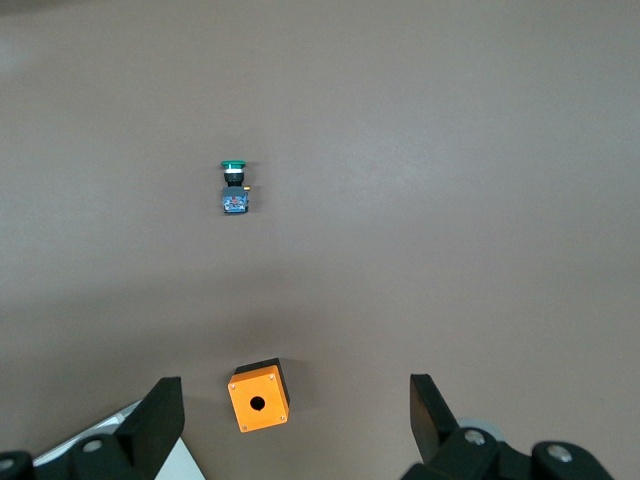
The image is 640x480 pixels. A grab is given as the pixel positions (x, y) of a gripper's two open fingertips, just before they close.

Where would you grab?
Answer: [[220, 187], [256, 186]]

